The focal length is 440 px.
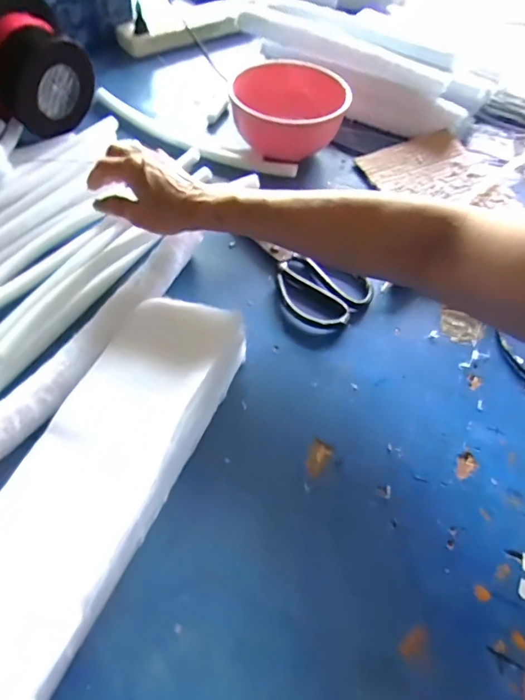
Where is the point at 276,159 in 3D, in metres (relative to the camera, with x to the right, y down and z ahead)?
(0.018, -0.245, 0.570)

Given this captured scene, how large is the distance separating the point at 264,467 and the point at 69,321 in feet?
0.748

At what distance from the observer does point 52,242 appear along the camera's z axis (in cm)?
43.9

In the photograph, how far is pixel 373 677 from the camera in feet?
0.921

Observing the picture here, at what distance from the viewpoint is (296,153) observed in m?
0.554

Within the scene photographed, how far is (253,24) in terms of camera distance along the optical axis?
673 millimetres

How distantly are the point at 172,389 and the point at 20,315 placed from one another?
167mm

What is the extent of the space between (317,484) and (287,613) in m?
0.091

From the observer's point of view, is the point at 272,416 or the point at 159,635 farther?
the point at 272,416

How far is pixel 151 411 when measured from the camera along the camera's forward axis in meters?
0.333

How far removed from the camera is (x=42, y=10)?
51.4 cm

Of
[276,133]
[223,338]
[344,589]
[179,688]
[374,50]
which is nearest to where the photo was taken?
[179,688]

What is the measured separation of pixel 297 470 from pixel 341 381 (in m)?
0.093

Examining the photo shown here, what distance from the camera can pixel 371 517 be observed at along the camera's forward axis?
338 millimetres

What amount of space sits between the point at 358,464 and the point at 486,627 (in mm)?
134

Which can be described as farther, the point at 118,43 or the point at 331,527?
the point at 118,43

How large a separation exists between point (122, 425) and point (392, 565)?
221 mm

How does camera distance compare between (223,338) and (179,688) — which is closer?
(179,688)

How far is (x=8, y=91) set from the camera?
507mm

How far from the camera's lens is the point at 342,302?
17.59 inches

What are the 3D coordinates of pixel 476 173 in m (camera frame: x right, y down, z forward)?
(0.270, -0.223, 0.558)

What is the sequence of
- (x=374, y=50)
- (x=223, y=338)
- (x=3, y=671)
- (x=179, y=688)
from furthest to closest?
1. (x=374, y=50)
2. (x=223, y=338)
3. (x=179, y=688)
4. (x=3, y=671)

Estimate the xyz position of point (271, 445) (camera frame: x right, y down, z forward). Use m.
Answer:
(0.007, 0.079, 0.366)
